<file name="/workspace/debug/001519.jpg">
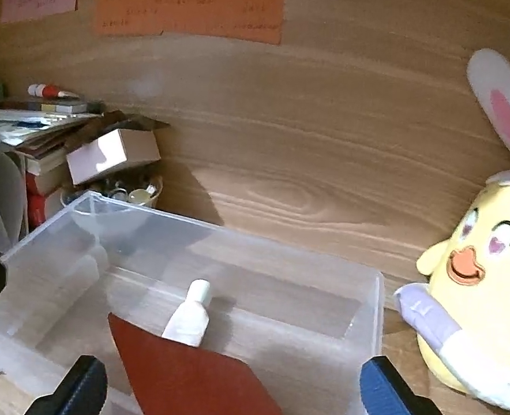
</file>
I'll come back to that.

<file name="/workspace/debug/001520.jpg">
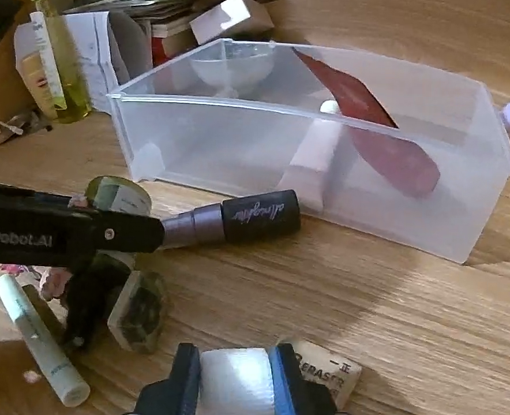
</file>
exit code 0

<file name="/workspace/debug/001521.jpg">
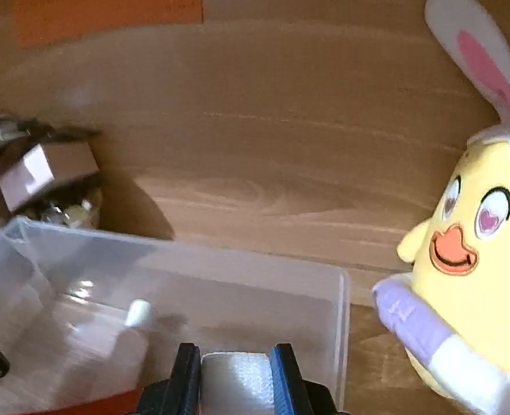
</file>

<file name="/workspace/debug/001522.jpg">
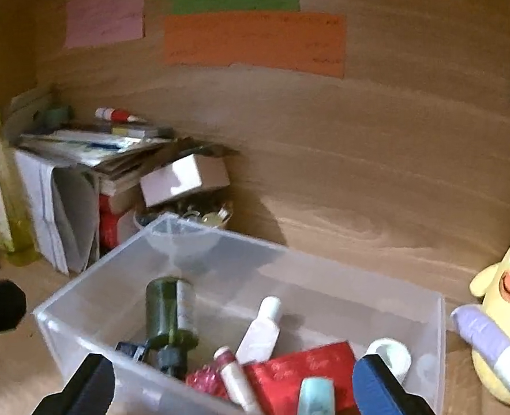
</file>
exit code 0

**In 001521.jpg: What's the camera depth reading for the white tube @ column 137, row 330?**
224 millimetres

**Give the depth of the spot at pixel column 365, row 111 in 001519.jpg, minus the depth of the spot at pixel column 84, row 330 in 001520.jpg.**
151 millimetres

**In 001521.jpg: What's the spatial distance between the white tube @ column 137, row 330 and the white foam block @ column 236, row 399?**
145 millimetres

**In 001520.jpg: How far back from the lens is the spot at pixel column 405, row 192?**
182 millimetres

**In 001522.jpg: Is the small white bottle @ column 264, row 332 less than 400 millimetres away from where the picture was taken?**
Yes

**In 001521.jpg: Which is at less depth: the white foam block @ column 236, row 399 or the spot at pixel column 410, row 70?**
The white foam block @ column 236, row 399

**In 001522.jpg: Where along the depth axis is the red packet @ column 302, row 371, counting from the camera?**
231 millimetres

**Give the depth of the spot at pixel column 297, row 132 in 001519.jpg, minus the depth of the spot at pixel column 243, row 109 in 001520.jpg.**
139 millimetres

